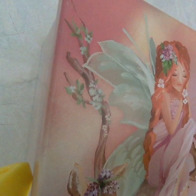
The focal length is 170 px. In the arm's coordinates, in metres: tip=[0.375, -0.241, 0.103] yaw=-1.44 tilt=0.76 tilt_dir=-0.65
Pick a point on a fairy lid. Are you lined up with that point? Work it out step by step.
Fairy lid: pixel (124, 88)
Going straight down, the gripper lands at: (118, 171)
Offset right in the image ≈ -0.001 m
Offset up in the image ≈ 0.044 m
Image right, in the arm's axes = (cos(yaw), sin(yaw)) = (cos(-1.44), sin(-1.44)) = (0.130, -0.991)
Image up, in the arm's axes = (-sin(yaw), cos(yaw)) = (0.991, 0.130)
Move = offset right × image right + offset up × image up = -0.001 × (0.130, -0.991) + 0.044 × (0.991, 0.130) = (0.043, 0.007) m
New position = tip + move = (0.375, -0.241) + (0.043, 0.007) = (0.418, -0.234) m
Distance to move = √(0.043² + 0.007²) = 0.044 m
Lined up (within 0.02 m)? 0.044 ≥ 0.02, so no
